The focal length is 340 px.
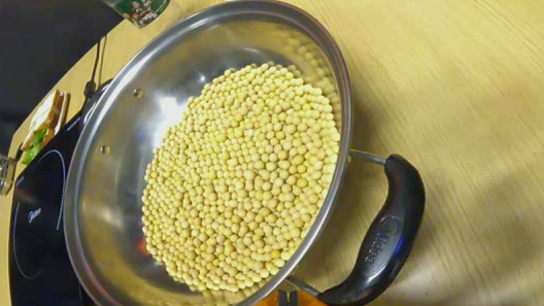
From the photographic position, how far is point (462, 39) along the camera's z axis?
8.14 inches

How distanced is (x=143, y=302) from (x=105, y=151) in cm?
16.1

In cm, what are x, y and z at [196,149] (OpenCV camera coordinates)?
(-6.1, -0.3, 26.3)

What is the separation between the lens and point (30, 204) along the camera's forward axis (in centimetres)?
37.9

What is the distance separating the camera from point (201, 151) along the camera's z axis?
0.260m

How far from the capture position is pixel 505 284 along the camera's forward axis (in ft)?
0.434

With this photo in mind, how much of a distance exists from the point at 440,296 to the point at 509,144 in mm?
109

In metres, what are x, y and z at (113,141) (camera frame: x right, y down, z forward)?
(-0.149, -0.012, 0.286)

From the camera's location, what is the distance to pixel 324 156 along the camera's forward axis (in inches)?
7.88

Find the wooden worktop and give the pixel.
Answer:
[531, 116]

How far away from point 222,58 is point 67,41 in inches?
24.87

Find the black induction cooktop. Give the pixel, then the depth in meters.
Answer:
(41, 259), 0.304 meters

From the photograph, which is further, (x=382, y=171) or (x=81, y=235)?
(x=81, y=235)

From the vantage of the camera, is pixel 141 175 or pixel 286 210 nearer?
pixel 286 210

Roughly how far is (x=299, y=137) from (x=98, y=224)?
0.189 m

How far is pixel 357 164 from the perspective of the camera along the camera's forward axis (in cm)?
21.2

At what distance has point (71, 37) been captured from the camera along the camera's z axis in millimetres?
651

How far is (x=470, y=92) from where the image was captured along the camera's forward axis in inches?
7.44

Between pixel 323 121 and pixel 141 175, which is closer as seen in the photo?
pixel 323 121
